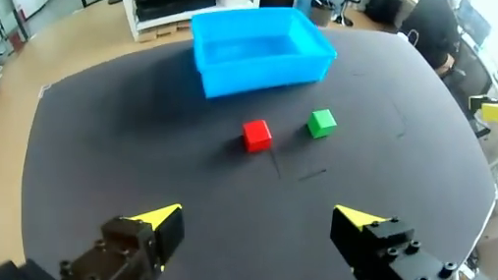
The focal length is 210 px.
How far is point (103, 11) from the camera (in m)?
1.785
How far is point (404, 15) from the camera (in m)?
1.940
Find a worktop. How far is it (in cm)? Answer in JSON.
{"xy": [129, 149], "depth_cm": 26.6}
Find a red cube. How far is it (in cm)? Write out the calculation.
Pixel: (256, 135)
Edge pixels: (254, 121), (260, 151)
Apparent size = √((260 − 254)² + (151 − 121)²) = 31 px
Physical size ≈ 4.1 cm
Depth = focal length × physical size ÷ apparent size = 210 × 4.1 ÷ 31 = 27.8 cm
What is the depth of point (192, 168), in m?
0.264
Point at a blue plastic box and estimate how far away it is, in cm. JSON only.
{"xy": [262, 74], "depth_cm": 31.2}
